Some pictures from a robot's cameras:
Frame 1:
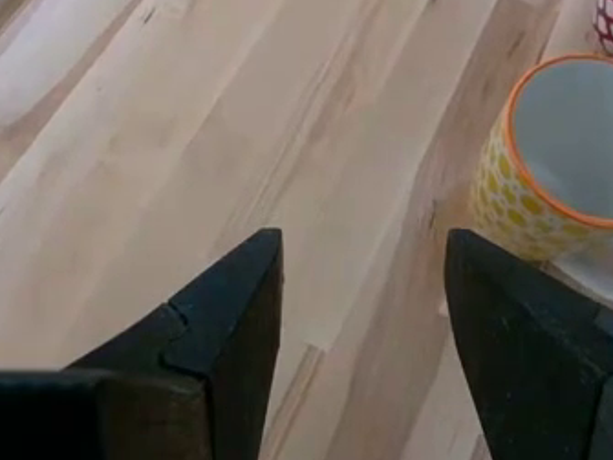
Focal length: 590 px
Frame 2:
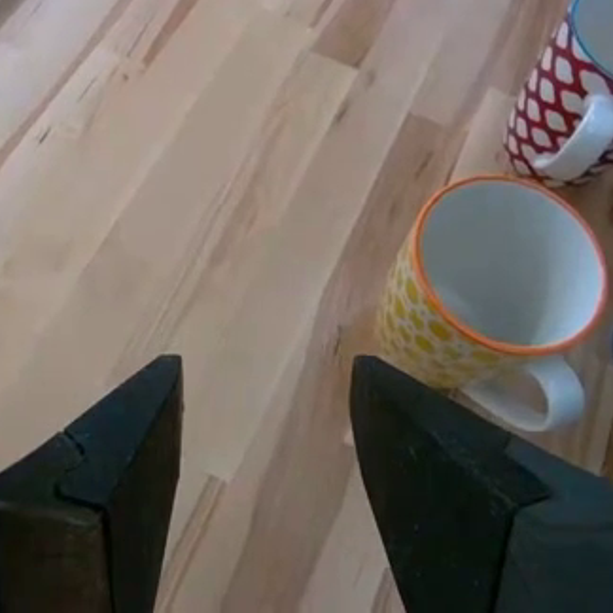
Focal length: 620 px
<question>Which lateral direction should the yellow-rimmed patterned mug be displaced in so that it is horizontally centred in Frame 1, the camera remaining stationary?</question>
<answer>Left</answer>
